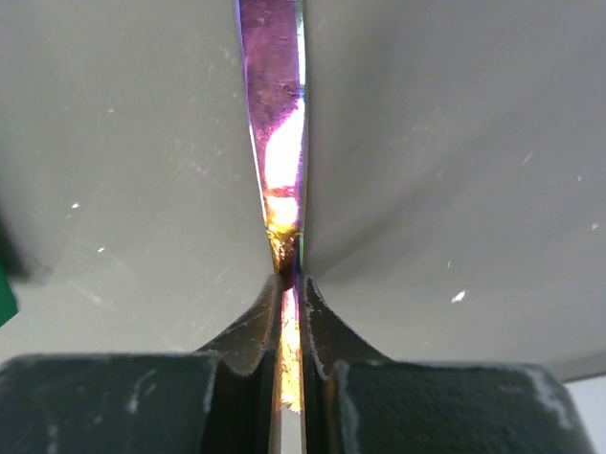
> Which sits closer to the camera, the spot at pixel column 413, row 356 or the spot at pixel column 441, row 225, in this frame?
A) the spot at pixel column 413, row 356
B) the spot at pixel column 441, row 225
B) the spot at pixel column 441, row 225
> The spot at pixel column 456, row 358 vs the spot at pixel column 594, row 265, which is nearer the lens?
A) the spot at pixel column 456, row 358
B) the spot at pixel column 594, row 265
B) the spot at pixel column 594, row 265
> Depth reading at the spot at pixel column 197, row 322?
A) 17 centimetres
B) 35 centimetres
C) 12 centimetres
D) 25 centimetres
A) 17 centimetres
